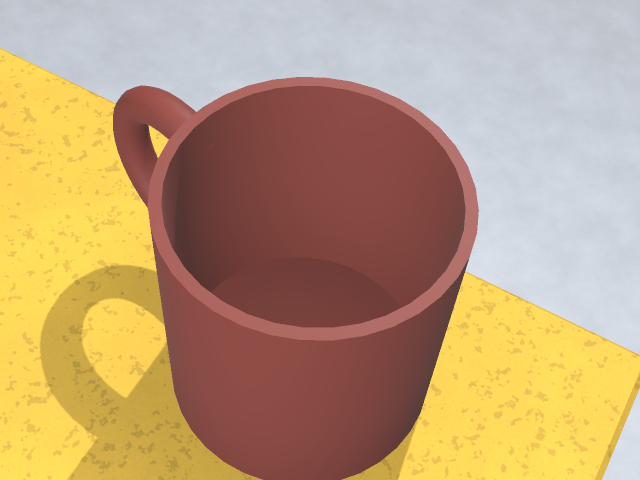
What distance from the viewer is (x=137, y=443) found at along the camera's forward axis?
0.271 metres

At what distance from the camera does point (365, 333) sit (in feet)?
0.670

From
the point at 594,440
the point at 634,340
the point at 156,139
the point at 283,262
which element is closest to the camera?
the point at 594,440

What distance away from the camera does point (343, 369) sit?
21.4 centimetres

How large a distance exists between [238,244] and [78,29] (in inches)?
51.63

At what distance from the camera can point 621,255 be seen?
132.3 cm

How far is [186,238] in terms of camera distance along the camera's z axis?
0.259m

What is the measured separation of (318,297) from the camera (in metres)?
0.297

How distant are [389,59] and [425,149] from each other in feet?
4.254

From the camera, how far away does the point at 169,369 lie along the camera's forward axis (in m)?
0.285

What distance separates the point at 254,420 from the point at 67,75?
130.0 centimetres

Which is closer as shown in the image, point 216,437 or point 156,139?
point 216,437

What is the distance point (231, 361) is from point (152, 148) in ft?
0.287

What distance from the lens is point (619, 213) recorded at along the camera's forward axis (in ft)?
4.473

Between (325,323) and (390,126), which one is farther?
(325,323)

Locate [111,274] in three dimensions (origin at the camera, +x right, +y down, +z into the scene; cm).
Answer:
(-6.4, 1.1, 30.2)

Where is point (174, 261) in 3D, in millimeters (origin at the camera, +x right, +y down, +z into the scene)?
(-31, 5, 212)

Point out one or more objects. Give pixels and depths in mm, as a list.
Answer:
- mug [300, 250]: 302 mm
